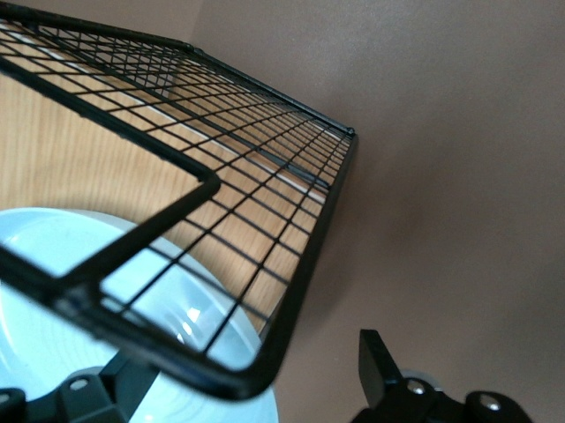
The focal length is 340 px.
Q: Lateral offset, tool tip to the plate at 35,353? No need to be exact. Don't use digits.
A: left: six inches
Q: Measure how far the plate at 35,353 sits above or below the gripper's centerline in the wrist view. No need to be exact. Don't use digits.
A: down: two inches
